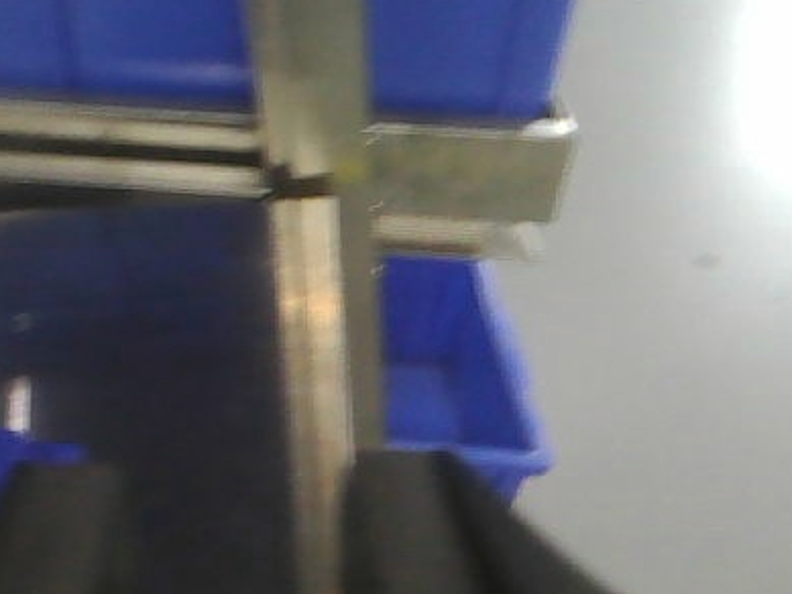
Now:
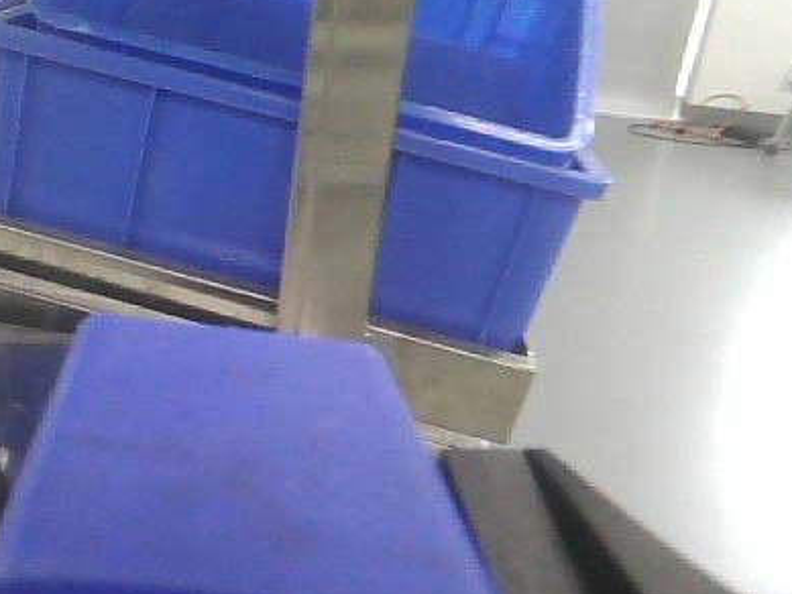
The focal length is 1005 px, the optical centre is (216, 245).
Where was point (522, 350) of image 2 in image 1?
[550, 114]
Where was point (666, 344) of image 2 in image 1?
[656, 44]
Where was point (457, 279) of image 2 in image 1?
[459, 48]
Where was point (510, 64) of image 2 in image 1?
out of view
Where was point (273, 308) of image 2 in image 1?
[255, 127]
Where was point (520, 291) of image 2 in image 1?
[535, 47]
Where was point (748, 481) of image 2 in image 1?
[759, 170]
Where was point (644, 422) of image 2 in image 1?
[645, 131]
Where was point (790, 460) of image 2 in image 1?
out of view
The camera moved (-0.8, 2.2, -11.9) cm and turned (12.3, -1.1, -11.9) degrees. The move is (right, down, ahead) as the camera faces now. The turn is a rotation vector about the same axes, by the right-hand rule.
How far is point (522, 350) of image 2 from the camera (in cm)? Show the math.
In image 1: (550, 114)
Lens distortion: small
With the camera's turn undone = (550, 114) rotated by (-12.3, 1.1, 11.9) degrees = (570, 403)
Shift in y = 403 - 350 = 53 px
Pixels from centre = 403 - 245 = 158 px
Depth = (focal length * move down - pixels from centre * move ahead) / shift = (1005 * 2.2 - 158 * (-11.9)) / 53 = (2211 - (-1880.2)) / 53 = 4091.2 / 53 = 77.2 cm
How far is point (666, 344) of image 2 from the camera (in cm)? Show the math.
In image 1: (656, 44)
Lens distortion: small
With the camera's turn undone = (656, 44) rotated by (-12.3, 1.1, 11.9) degrees = (684, 356)
Shift in x = 684 - 666 = 18 px
Pixels from centre = 684 - 216 = 468 px
Depth = (focal length * move right - pixels from centre * move ahead) / shift = (1005 * (-0.8) - 468 * (-11.9)) / 18 = (-804 - (-5569.2)) / 18 = 4765.2 / 18 = 264.7 cm
